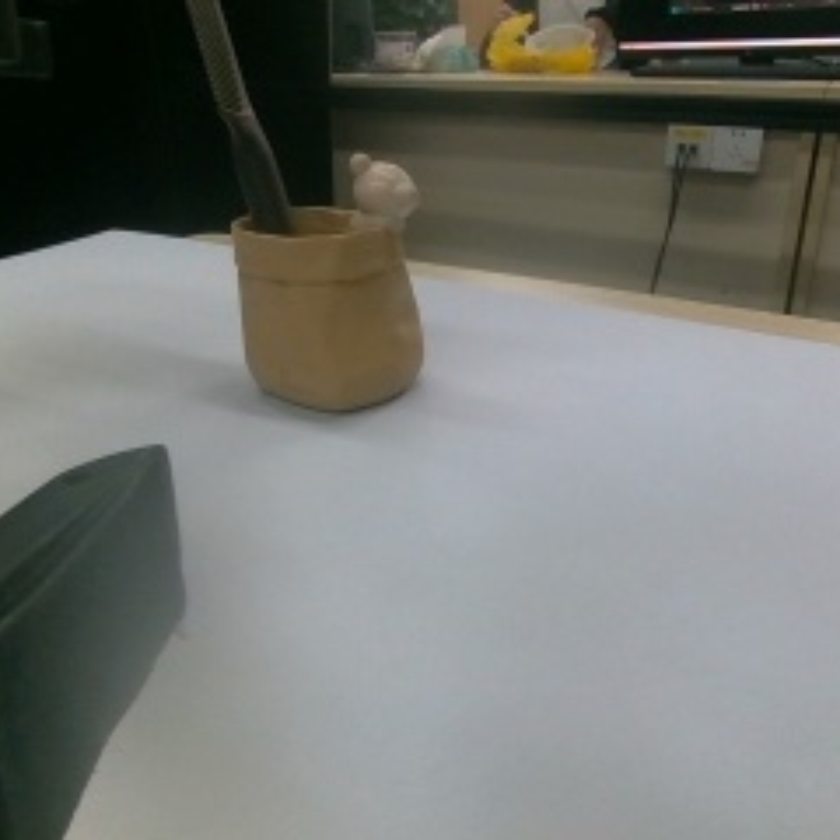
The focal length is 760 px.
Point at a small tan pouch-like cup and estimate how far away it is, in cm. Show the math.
Location: (334, 330)
Edges: (244, 321), (411, 297)
Apparent span = sqrt((411 - 244)**2 + (321 - 297)**2) = 169 px
Actual span ~ 7.5 cm
Distance = focal length * actual span / apparent span = 760 * 7.5 / 169 = 33.7 cm
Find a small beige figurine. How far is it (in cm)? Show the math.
Location: (383, 187)
Edges: (385, 162), (385, 225)
Apparent span = 225 - 162 = 63 px
Actual span ~ 2.7 cm
Distance = focal length * actual span / apparent span = 760 * 2.7 / 63 = 32.6 cm
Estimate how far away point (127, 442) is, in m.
0.320
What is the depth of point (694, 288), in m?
1.528
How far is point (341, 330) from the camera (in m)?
0.323
